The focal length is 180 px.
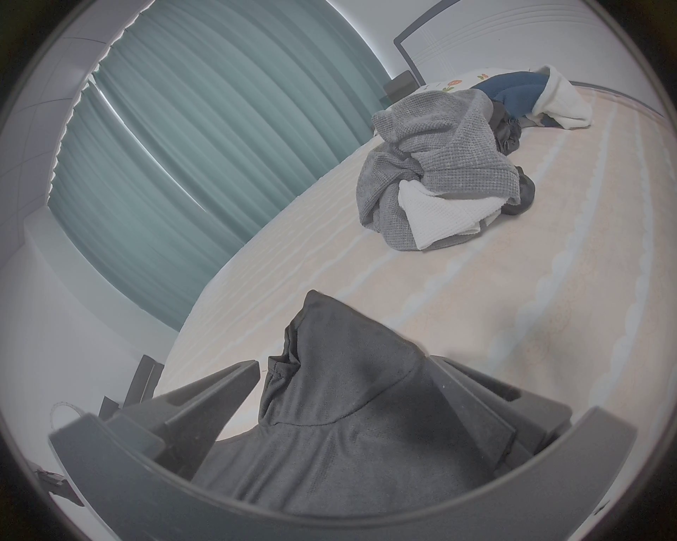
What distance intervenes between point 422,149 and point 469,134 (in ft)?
0.189

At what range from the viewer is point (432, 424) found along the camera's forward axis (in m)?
0.082

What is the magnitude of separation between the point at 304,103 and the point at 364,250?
1323mm

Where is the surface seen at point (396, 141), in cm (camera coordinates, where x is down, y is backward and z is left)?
(-15.9, -19.0, -7.3)

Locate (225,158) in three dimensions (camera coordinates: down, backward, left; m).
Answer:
(-0.786, -1.032, 0.792)

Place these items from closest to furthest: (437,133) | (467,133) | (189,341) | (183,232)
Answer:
(467,133) → (437,133) → (189,341) → (183,232)

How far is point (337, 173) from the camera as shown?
2.532ft

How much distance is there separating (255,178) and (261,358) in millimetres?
1299

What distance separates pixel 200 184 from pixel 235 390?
1.572 meters

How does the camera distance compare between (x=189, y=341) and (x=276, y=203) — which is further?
(x=276, y=203)

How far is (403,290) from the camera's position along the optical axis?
6.77 inches

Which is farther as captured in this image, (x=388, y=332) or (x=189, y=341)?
(x=189, y=341)

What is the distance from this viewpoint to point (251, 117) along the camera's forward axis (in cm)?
92.5

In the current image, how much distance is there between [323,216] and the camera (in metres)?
0.467

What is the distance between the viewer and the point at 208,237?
1.315 m

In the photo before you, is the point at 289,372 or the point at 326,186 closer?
the point at 289,372

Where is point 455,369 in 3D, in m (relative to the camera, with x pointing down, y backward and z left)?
(0.046, -0.070, -0.055)

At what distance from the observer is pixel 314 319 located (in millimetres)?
208

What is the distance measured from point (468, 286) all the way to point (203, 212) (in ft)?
5.413

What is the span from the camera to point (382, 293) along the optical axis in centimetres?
18.6

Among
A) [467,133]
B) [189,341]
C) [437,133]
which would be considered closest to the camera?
[467,133]

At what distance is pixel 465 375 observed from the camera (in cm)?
6.3

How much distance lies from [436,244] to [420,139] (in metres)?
0.117
